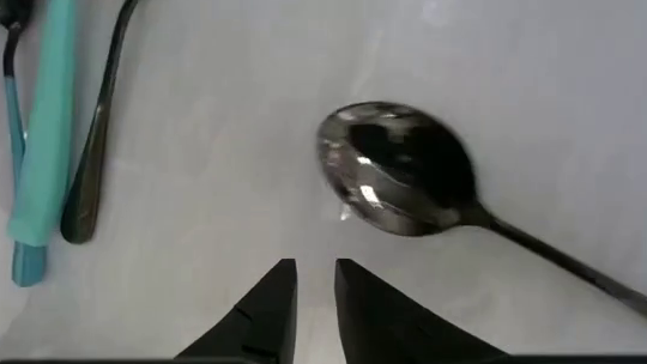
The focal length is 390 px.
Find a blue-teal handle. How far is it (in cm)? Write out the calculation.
Location: (44, 171)
Endpoints: (30, 118), (70, 126)
Size in pixels = √((70 - 30)² + (126 - 118)²) = 41 px
Actual size ≈ 1.7 cm
Depth = focal length × actual size / size in pixels = 390 × 1.7 / 41 = 16.2 cm
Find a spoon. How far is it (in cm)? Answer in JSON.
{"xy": [397, 165], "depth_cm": 11.3}
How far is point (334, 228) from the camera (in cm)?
14.2
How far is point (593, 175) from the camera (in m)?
0.118
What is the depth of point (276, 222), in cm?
14.8
